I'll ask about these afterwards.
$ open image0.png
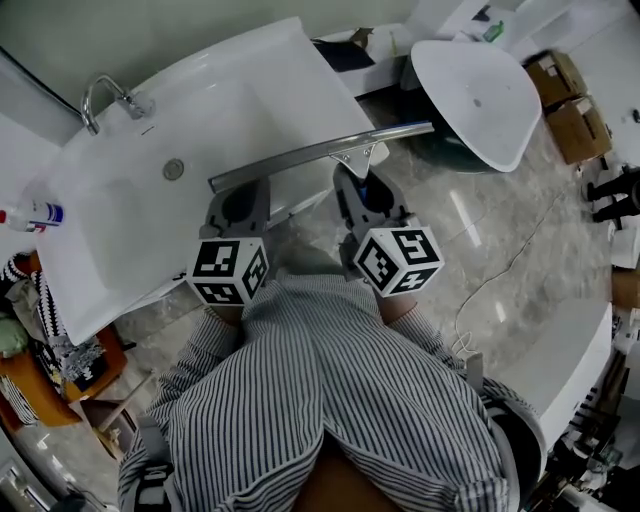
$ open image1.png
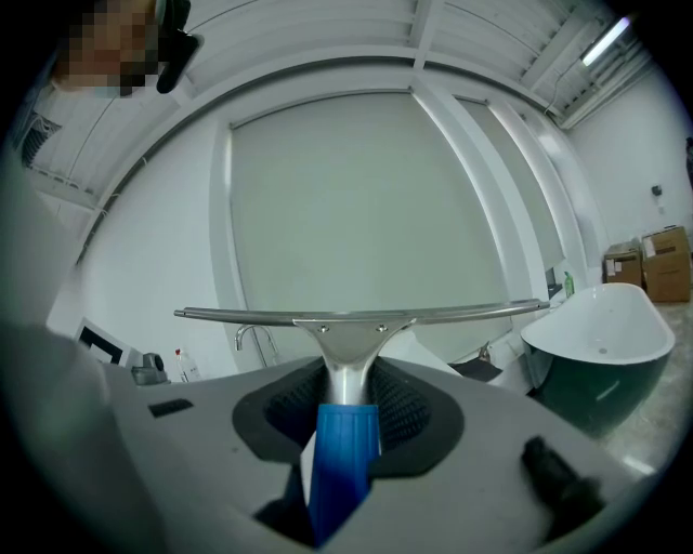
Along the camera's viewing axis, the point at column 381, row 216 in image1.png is 87.8 centimetres out.
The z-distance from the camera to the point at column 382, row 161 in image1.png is 90.4 centimetres.
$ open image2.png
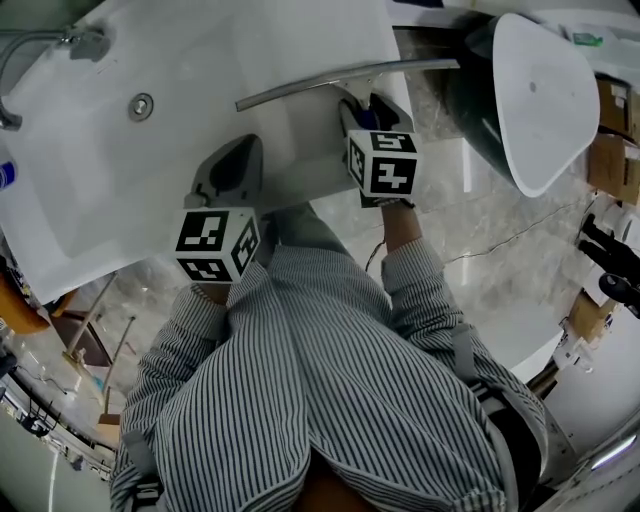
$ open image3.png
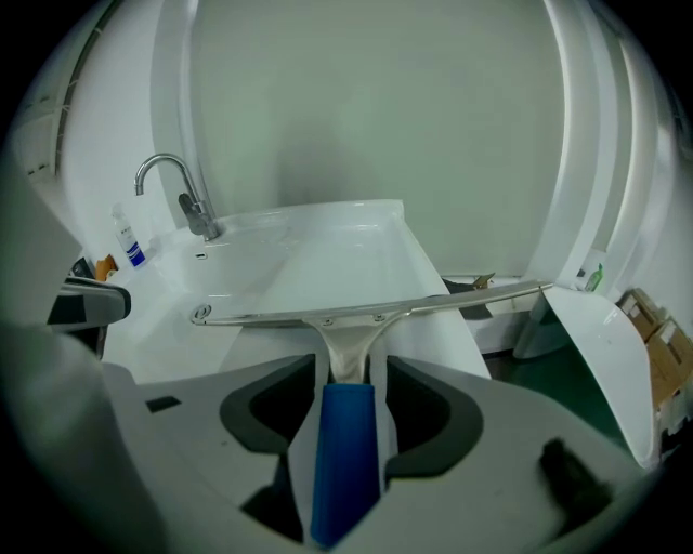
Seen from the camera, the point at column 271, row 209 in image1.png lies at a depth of 87.8 centimetres.
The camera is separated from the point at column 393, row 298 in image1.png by 84.9 centimetres.
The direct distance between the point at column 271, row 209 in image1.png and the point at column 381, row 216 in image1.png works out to 64.7 centimetres.
